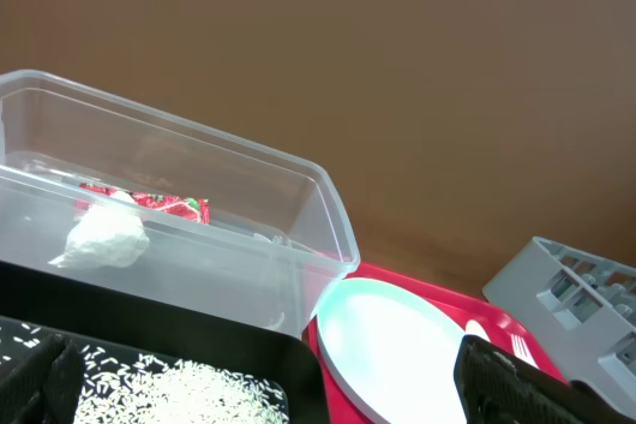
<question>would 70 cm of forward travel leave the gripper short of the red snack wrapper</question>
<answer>no</answer>
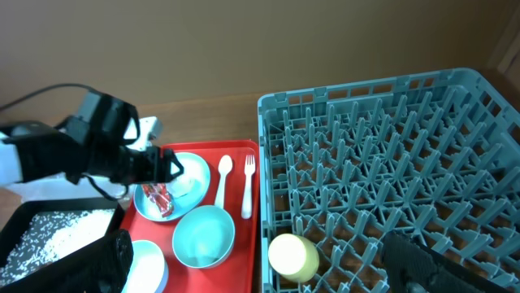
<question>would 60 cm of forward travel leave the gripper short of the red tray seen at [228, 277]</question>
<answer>no</answer>
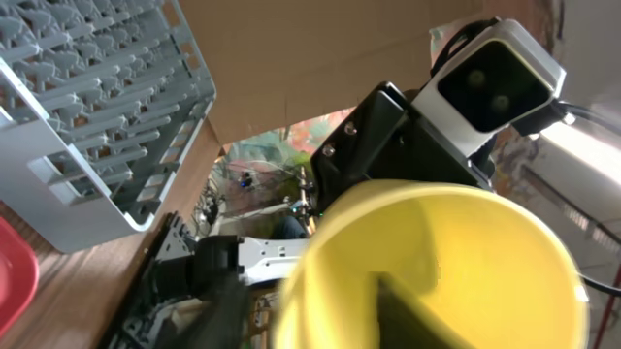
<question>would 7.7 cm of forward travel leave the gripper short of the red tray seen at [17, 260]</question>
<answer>yes</answer>
